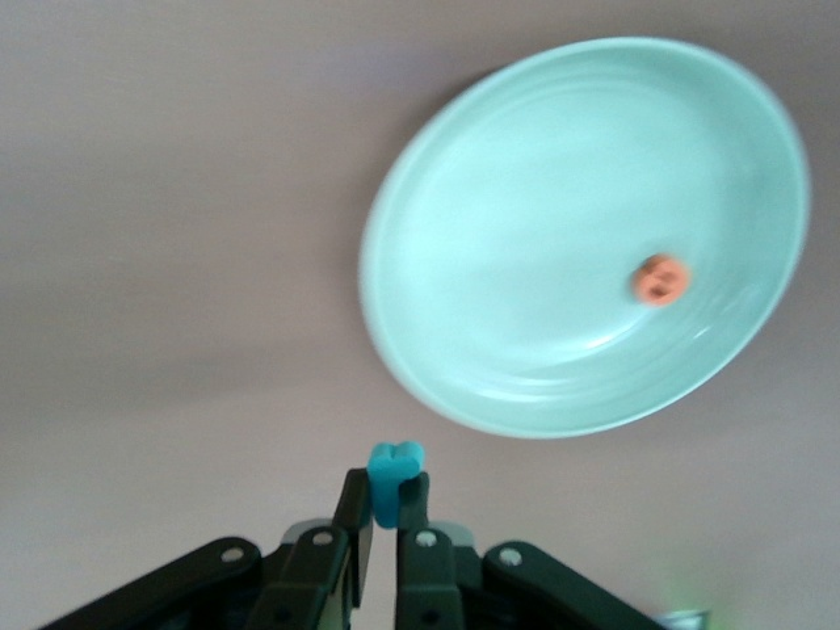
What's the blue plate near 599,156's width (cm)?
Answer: 19.6 centimetres
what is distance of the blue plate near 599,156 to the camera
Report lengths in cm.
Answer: 22.5 centimetres
